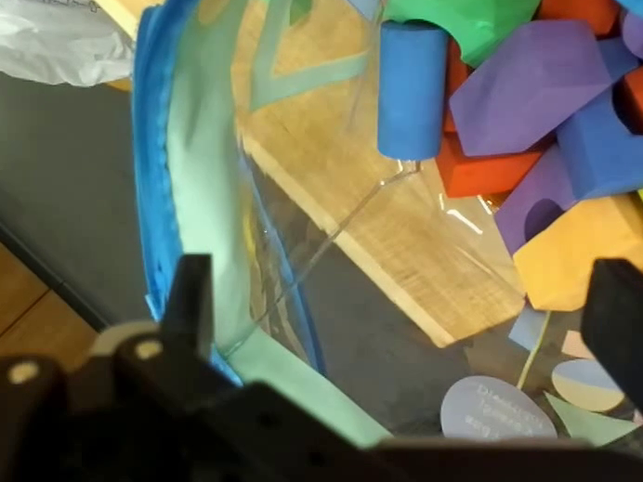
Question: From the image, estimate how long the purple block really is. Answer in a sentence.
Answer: The longest side of the purple block is approximately 84 millimetres.

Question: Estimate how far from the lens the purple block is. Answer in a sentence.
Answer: The camera is separated from the purple block by 318 millimetres.

